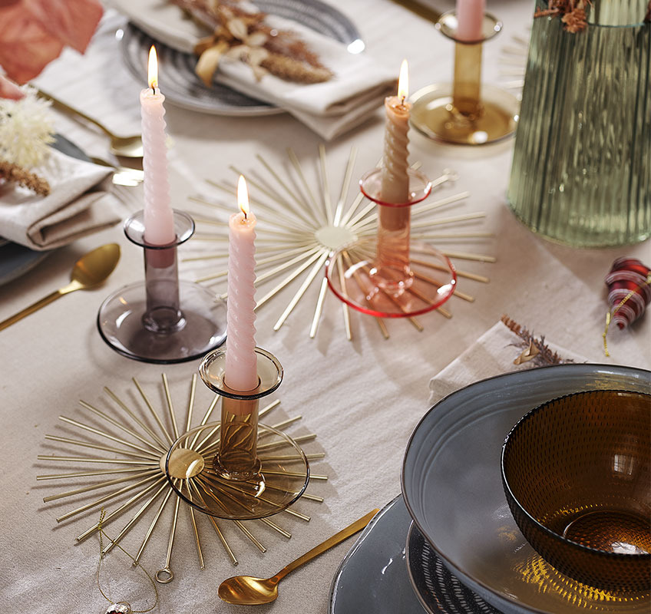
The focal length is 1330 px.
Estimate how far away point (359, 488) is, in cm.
87.3
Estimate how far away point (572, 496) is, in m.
0.79
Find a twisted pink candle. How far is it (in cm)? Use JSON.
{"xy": [156, 163], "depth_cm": 90.5}
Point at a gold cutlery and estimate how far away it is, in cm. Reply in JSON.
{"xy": [269, 585], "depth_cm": 81.0}
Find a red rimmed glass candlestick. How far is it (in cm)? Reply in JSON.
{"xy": [392, 247], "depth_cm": 101.9}
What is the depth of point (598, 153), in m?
1.02
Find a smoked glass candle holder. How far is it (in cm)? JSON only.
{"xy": [238, 452], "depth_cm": 85.5}
